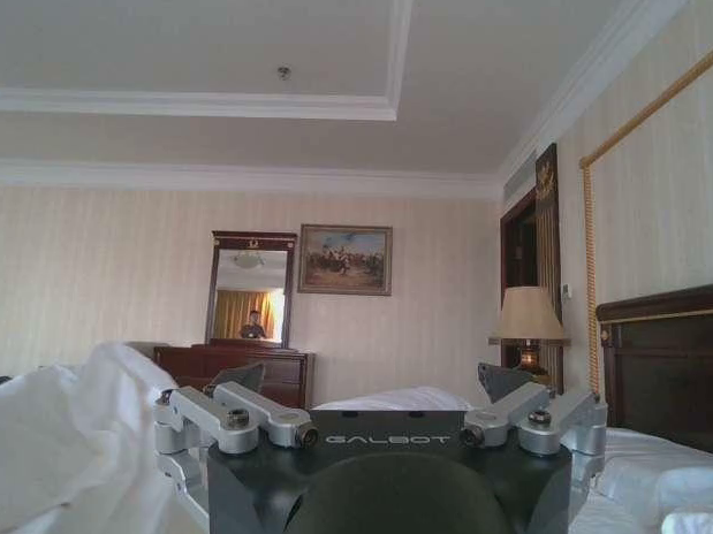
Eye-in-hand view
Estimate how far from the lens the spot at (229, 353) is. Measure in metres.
3.261 metres
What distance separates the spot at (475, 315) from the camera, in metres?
3.693 metres
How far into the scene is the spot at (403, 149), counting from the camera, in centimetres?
343.6 centimetres
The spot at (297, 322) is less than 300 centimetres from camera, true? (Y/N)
N
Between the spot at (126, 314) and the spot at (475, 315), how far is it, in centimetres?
290.4 centimetres
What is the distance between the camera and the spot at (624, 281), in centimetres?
194.4 centimetres
